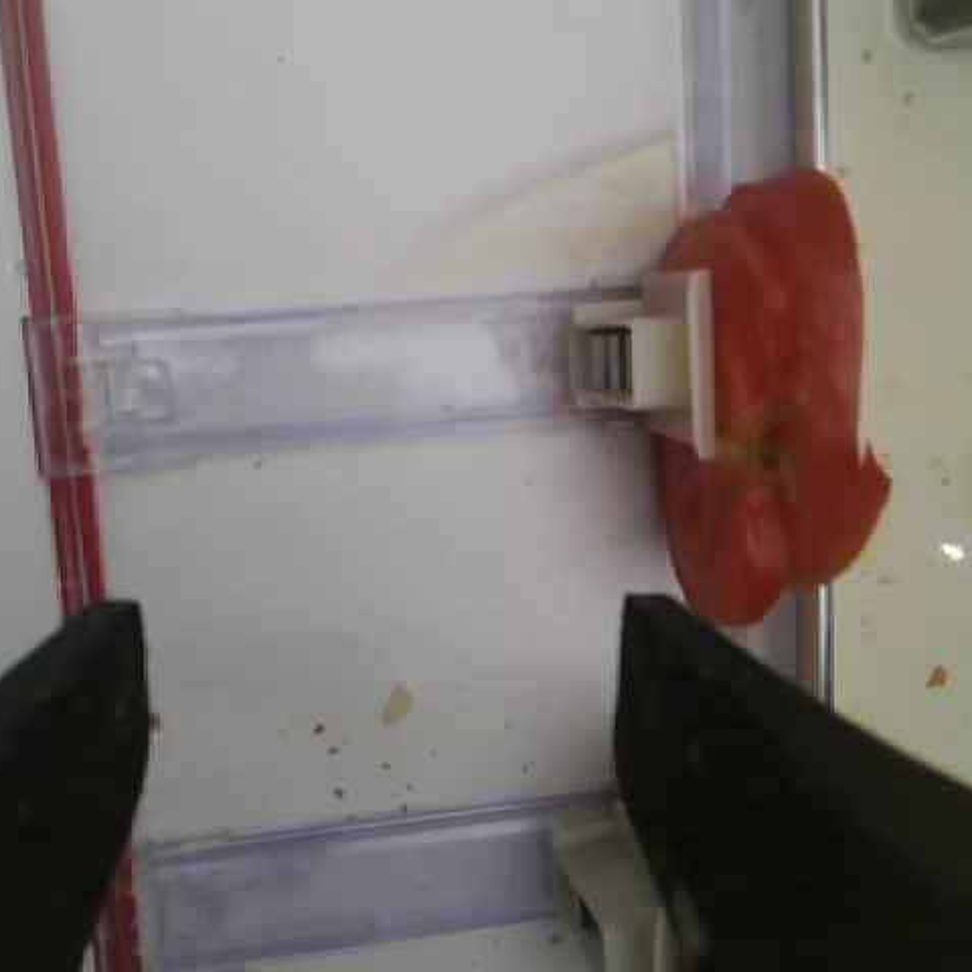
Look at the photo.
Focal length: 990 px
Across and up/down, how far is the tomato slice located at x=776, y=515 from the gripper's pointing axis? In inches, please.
Move the gripper 3.3 inches right and 0.9 inches down.
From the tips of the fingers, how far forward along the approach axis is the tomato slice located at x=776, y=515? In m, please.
That'd be 0.087 metres.
